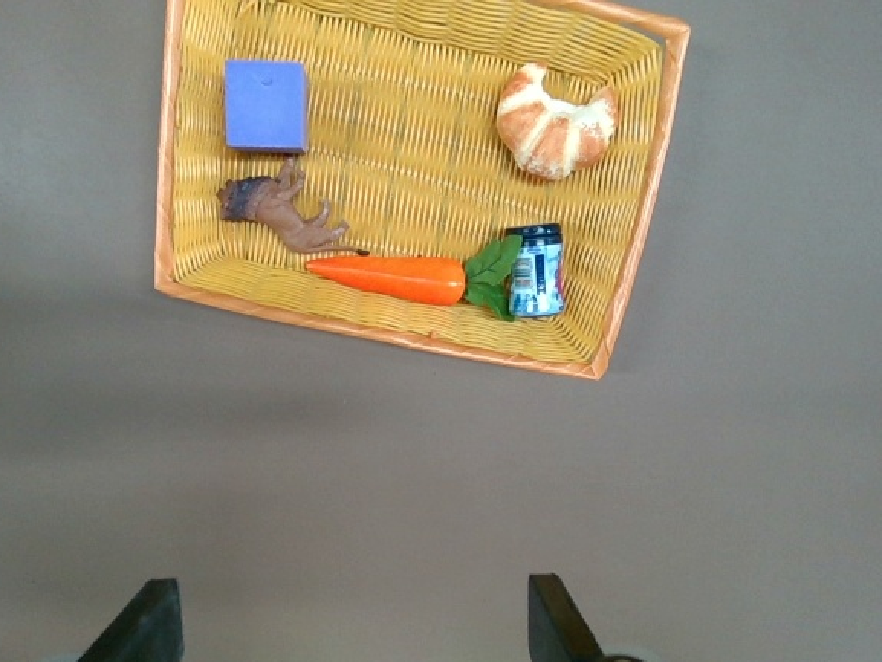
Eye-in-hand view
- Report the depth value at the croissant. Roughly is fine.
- Looks like 19 inches.
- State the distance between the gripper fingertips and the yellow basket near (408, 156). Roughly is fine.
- 17 inches away.
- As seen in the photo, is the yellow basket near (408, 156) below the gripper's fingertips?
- No.
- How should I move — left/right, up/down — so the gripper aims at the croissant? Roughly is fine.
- Approximately 6 inches to the right and 8 inches up.
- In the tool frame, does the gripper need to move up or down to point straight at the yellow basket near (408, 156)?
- For pointing at the yellow basket near (408, 156), the required vertical shift in the gripper's frame is up.
